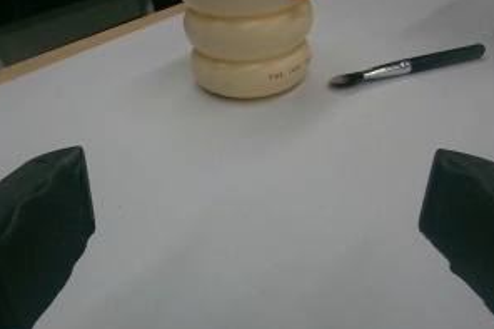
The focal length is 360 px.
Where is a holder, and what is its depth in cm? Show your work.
Position in the image: (251, 35)
Endpoints: (189, 39), (306, 39)
Size in the image = 306 - 189 = 117 px
Real size ≈ 9.0 cm
Depth = focal length · real size / size in the image = 360 · 9.0 / 117 = 27.7 cm
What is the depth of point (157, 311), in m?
0.164
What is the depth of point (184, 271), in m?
0.180
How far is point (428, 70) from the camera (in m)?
0.317
